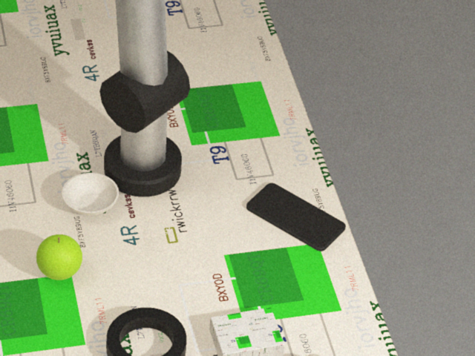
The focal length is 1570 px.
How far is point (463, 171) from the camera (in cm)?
352.1
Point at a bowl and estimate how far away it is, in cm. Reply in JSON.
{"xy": [90, 193], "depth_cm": 244.4}
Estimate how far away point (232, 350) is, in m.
2.209
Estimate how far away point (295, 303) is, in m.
2.316
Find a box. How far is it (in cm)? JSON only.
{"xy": [247, 334], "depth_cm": 223.1}
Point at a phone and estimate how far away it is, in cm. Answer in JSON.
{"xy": [296, 216], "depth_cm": 243.1}
